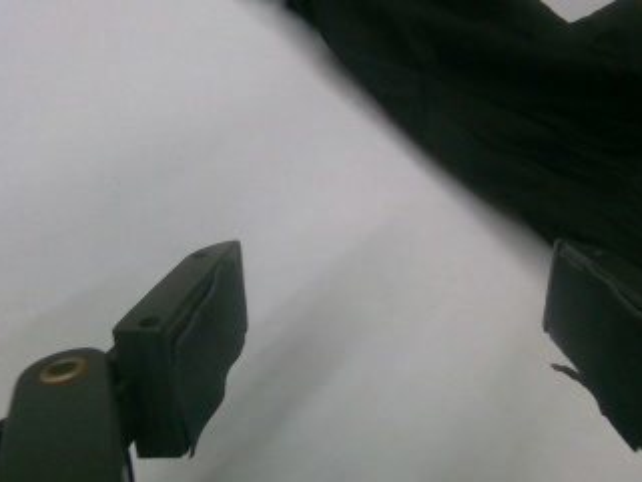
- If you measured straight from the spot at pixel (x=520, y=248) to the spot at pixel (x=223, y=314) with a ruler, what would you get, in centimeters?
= 13.8
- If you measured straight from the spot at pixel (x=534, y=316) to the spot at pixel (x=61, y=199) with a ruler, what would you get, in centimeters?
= 18.3
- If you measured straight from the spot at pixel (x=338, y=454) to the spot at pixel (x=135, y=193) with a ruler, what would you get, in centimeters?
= 11.6
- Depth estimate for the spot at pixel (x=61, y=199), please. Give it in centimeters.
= 16.0
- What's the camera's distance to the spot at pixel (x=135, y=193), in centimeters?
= 16.7
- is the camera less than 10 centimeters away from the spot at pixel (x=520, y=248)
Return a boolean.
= False
